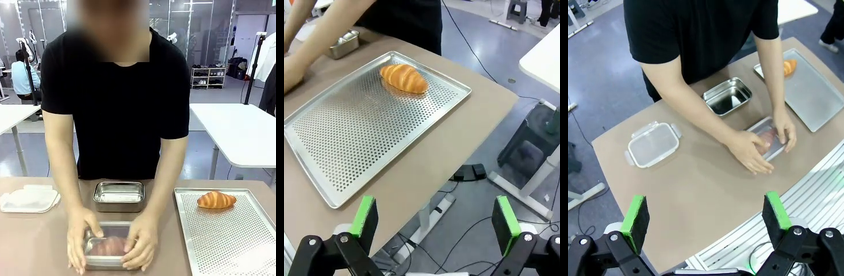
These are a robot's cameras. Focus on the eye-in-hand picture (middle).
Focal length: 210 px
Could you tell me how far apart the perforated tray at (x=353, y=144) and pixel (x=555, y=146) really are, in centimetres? 99.9 centimetres
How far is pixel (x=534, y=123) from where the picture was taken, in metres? 1.034 metres
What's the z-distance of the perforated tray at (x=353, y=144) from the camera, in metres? 0.420 metres
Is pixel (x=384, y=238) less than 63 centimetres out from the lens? yes
